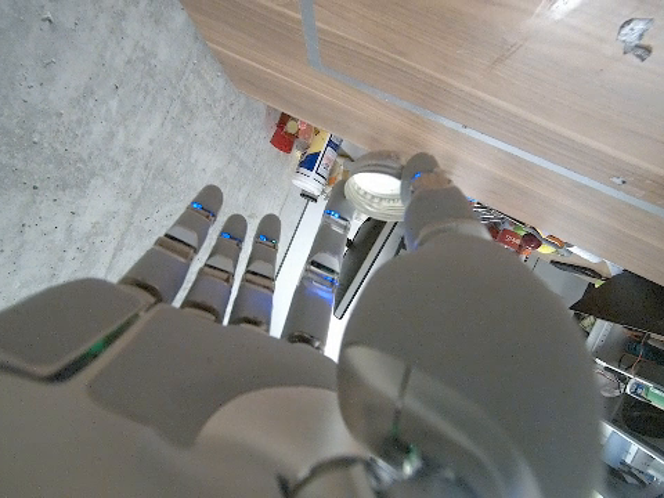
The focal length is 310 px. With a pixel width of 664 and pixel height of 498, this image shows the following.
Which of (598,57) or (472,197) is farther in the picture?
(472,197)

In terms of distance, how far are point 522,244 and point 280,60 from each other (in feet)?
2.961

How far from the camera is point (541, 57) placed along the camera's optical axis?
0.939ft

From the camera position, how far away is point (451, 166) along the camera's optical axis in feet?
1.923

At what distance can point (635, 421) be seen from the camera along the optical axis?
2.020 metres

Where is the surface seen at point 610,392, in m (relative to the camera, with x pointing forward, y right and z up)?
(2.131, 1.793, -0.861)

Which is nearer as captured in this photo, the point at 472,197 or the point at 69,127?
the point at 69,127

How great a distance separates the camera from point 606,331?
7.312 feet

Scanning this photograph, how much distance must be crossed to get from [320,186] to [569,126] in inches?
28.48

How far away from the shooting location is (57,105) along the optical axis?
0.343 metres

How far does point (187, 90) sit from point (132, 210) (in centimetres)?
23.2

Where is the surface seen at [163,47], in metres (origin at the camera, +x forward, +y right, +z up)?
(0.467, -0.266, 0.292)

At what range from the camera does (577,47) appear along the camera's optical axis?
265 millimetres

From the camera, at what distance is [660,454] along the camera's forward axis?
1782mm

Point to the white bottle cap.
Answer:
(374, 187)

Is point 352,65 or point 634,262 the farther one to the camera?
point 634,262

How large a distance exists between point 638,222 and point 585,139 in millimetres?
217

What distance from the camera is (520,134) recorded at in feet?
1.326
